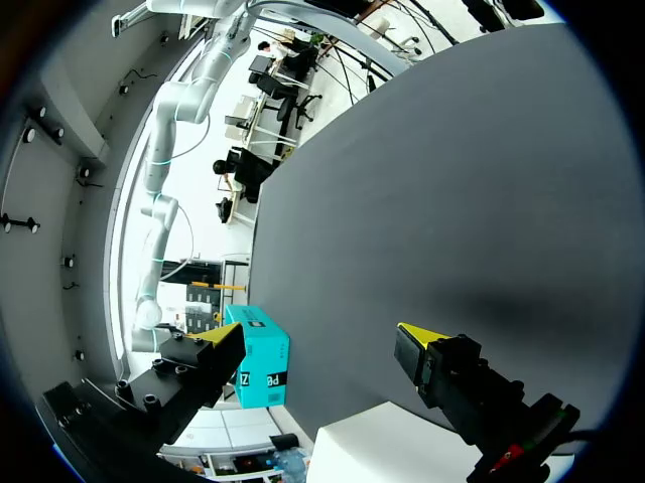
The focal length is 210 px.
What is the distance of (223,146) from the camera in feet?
10.12

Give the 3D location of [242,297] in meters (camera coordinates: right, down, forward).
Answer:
(-1.280, 0.828, 3.261)

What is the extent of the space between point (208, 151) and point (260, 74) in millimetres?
1533

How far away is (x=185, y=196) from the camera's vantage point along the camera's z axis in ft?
9.20

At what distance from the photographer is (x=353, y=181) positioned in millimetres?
465

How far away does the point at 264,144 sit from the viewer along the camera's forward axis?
3478 millimetres

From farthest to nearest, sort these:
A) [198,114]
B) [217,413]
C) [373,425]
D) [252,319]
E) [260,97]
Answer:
[260,97]
[217,413]
[252,319]
[198,114]
[373,425]

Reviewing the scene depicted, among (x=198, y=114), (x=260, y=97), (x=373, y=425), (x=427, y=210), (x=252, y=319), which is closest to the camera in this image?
(x=373, y=425)

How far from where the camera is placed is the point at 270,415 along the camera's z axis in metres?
2.60

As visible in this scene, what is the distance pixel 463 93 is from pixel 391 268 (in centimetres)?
34.2

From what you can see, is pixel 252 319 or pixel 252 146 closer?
pixel 252 319

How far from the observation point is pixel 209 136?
9.670ft

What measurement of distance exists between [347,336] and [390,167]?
1.137ft

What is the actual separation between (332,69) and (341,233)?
342.3 cm

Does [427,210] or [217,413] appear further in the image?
[217,413]

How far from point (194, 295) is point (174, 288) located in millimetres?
515

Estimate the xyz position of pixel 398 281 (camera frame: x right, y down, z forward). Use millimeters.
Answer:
(126, 56, 325)

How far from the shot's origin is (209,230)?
2.99m

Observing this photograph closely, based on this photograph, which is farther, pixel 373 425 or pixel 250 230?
pixel 250 230

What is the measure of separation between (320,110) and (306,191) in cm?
253.4

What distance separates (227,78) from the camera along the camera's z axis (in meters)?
3.00

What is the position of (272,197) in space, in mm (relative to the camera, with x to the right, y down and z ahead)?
(-230, -236, 986)

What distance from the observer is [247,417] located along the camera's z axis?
2.39 meters
